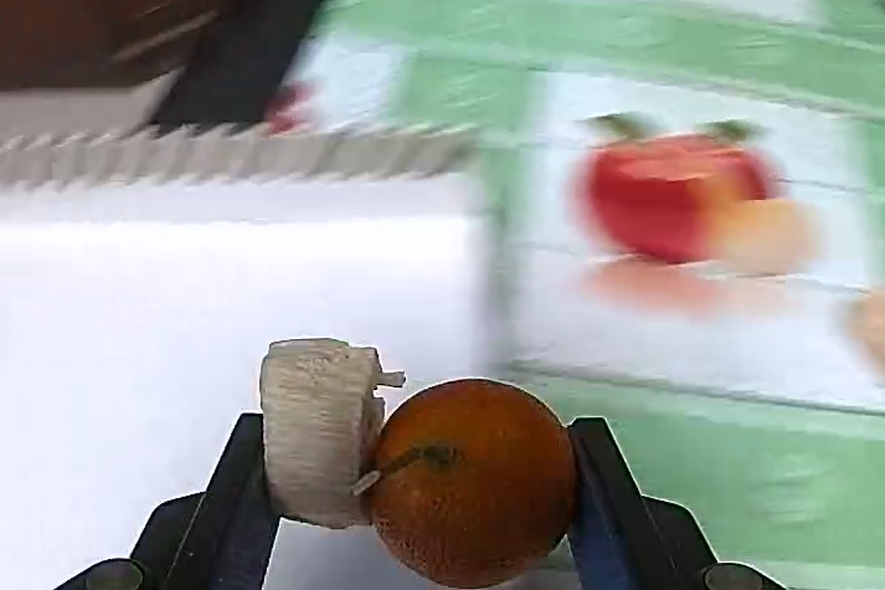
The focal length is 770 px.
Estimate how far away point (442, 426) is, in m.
0.103
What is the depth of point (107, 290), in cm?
22.8
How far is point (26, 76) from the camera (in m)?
1.464
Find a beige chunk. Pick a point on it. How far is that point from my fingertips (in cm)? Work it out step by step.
Where the fingertips would meet: pixel (418, 457), depth ≈ 13.1 cm
Beige chunk: pixel (320, 411), depth ≈ 10.4 cm
Ahead = object depth - fingertip depth = 10.4 - 13.1 = -2.7 cm
Right of the fingertips ≈ -1.4 cm
Down from the fingertips ≈ -1.3 cm
Distance = √(ahead² + right² + down²) = √((-2.7)² + (-1.4)² + (-1.3)²) = 3.3 cm
